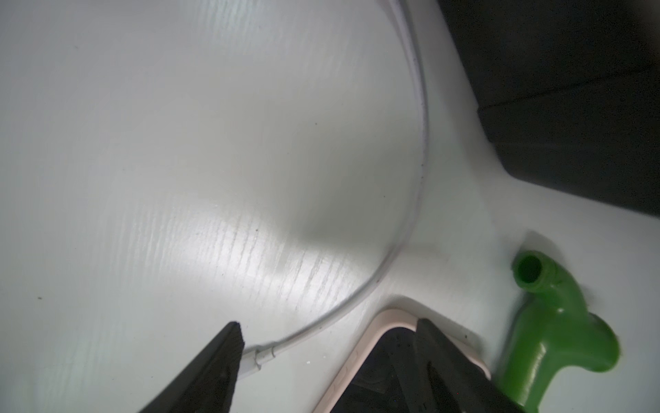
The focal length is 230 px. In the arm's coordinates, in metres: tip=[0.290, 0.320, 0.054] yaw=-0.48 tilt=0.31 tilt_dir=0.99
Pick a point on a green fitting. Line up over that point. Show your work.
Green fitting: pixel (560, 336)
Going straight down, the gripper lands at: (326, 286)
Offset right in the picture ≈ 0.121 m
Offset up in the picture ≈ -0.017 m
Picture right, in the arm's axes = (cos(yaw), sin(yaw)) = (cos(-0.48), sin(-0.48)) = (0.887, -0.462)
Picture up, in the arm's axes = (-sin(yaw), cos(yaw)) = (0.462, 0.887)
Move = offset right × picture right + offset up × picture up = 0.121 × (0.887, -0.462) + (-0.017) × (0.462, 0.887) = (0.099, -0.071) m
Goal = tip + move = (0.290, 0.320) + (0.099, -0.071) = (0.389, 0.249) m
Distance to move = √(0.099² + (-0.071)²) = 0.122 m
Lined up already (within 0.02 m)? 0.122 ≥ 0.02, so no
